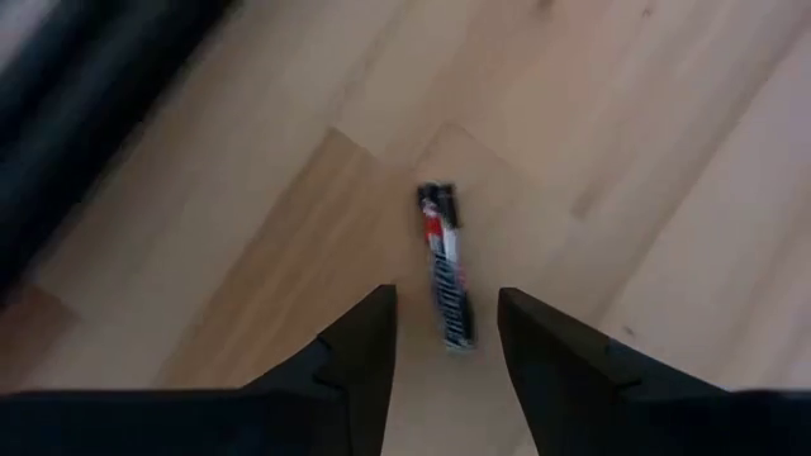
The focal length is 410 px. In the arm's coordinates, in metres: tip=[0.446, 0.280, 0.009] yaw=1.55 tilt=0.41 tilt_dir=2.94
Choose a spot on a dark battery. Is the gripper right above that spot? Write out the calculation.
Dark battery: pixel (442, 265)
Where the gripper would land: (446, 304)
Gap right in the picture ≈ -0.002 m
Gap up in the picture ≈ 0.010 m
Picture right, in the arm's axes = (cos(yaw), sin(yaw)) = (cos(1.55), sin(1.55)) = (0.021, 1.000)
Picture up, in the arm's axes = (-sin(yaw), cos(yaw)) = (-1.000, 0.021)
Move = gap right × picture right + gap up × picture up = -0.002 × (0.021, 1.000) + 0.010 × (-1.000, 0.021) = (-0.010, -0.002) m
New position = tip + move = (0.446, 0.280) + (-0.010, -0.002) = (0.436, 0.278) m
Length of the move = √((-0.010)² + (-0.002)²) = 0.010 m
Lined up (within 0.02 m)? 0.010 < 0.02, so yes
